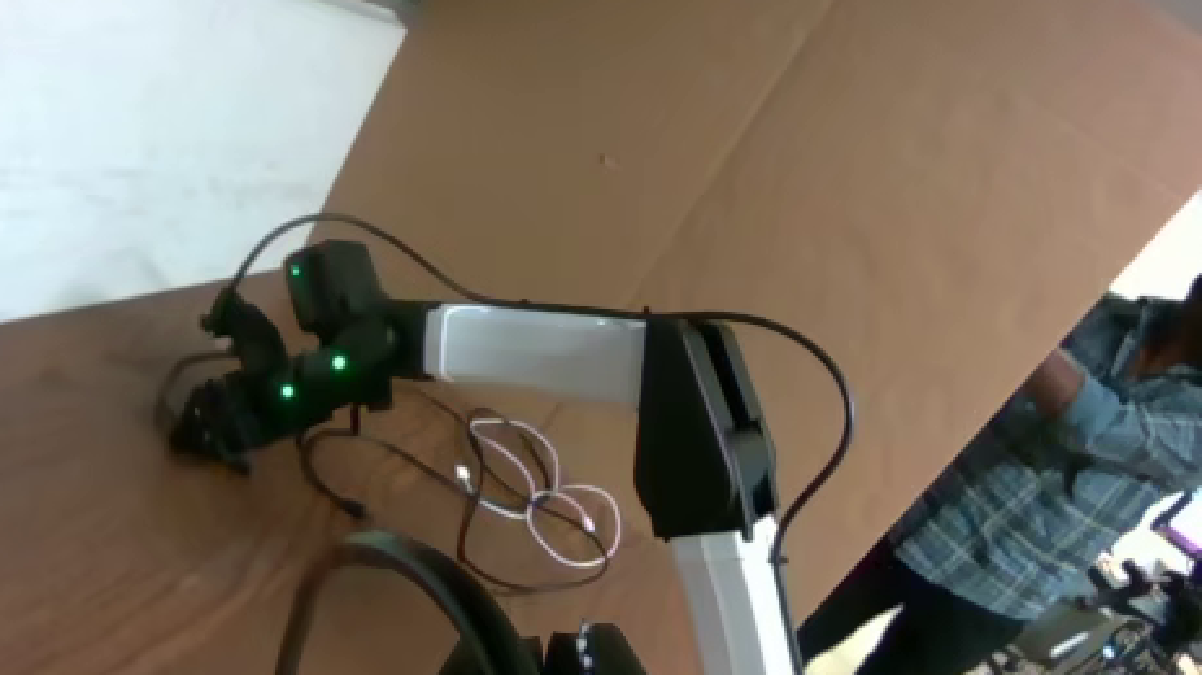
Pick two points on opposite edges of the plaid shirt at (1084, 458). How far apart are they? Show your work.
Physical size ~ 53.6 cm
Edge pixels: (937, 583), (1190, 368)
Apparent size = sqrt((1190 - 937)**2 + (583 - 368)**2) = 332 px
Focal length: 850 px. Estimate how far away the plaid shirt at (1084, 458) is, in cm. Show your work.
Distance from the camera = focal length * physical size / apparent size = 850 * 53.6 / 332 = 137.2 cm
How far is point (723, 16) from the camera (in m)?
0.920
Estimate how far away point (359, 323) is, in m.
0.629
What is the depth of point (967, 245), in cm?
90.1
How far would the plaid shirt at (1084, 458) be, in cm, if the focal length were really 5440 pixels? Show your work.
Distance from the camera = focal length * physical size / apparent size = 5440 * 53.6 / 332 = 878.3 cm
